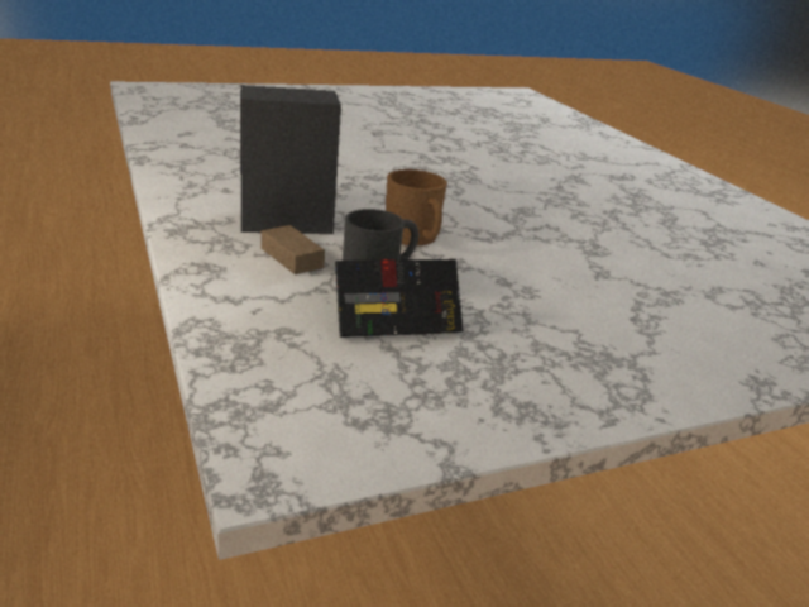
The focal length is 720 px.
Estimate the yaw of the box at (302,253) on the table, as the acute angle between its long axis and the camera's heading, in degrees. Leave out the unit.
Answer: 42
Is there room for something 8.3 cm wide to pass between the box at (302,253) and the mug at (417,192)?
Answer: yes
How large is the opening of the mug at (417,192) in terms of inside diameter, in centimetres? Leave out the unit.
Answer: 7.0
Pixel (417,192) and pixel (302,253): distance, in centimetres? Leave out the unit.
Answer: 17.3
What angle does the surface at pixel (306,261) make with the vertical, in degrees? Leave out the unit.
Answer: 1
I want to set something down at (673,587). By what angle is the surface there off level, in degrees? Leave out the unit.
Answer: 0
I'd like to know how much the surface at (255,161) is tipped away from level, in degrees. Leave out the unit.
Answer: 90
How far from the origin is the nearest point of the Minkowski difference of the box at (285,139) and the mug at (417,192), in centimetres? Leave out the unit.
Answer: 6.6
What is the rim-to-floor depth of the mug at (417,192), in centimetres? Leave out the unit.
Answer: 7.4
